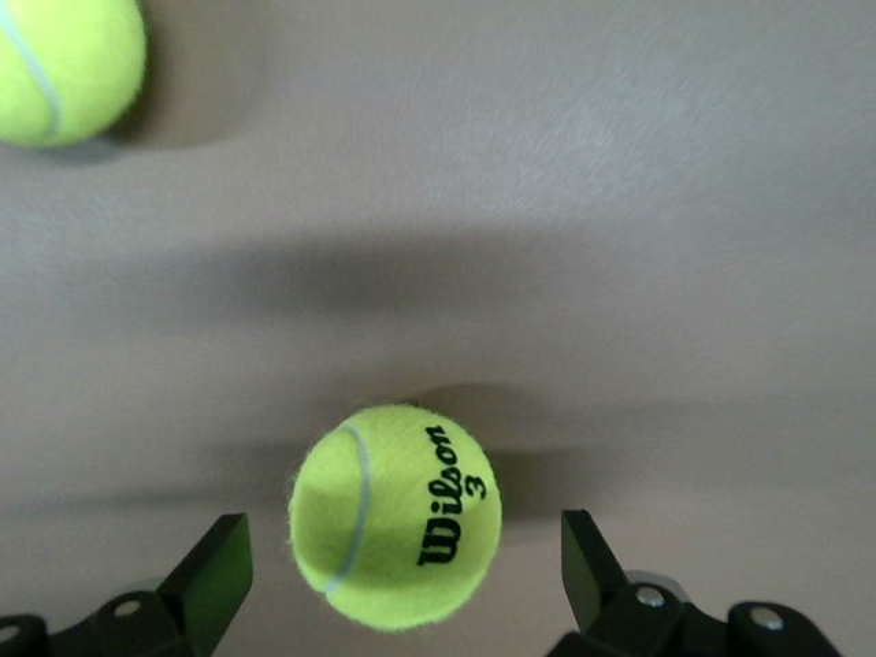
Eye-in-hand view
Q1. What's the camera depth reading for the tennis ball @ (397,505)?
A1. 14.6 centimetres

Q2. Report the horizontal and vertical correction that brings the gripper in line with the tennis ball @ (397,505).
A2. left: 0.1 centimetres; up: 1.3 centimetres

